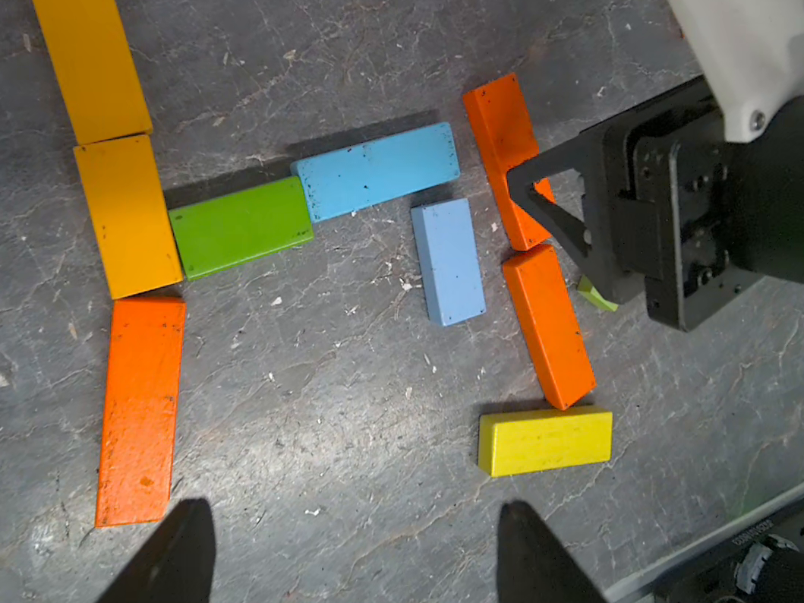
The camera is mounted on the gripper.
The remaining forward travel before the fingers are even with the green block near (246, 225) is 0.145 m.
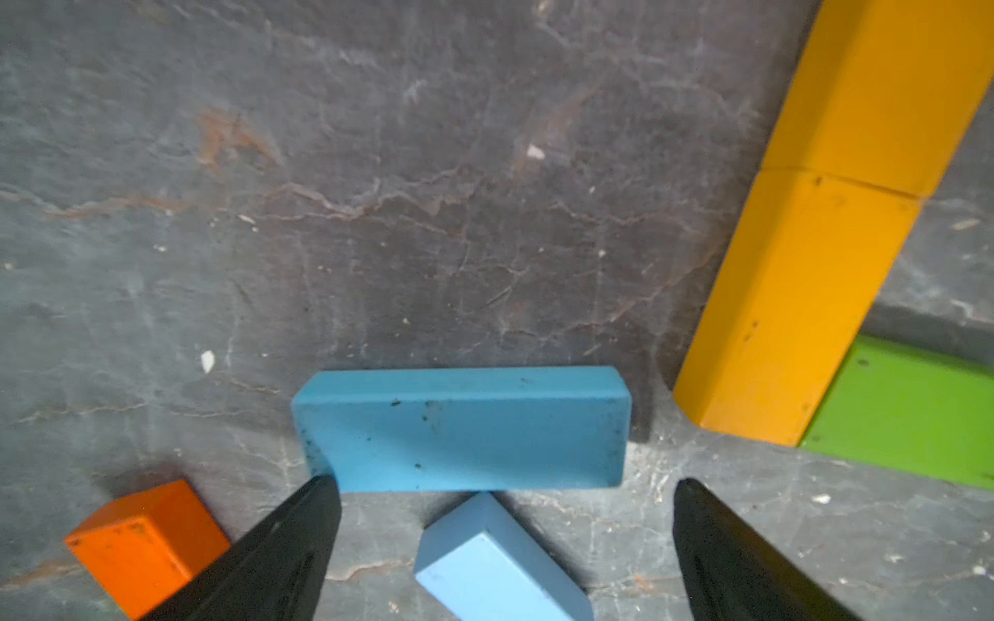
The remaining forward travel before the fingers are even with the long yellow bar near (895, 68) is 0.016 m.
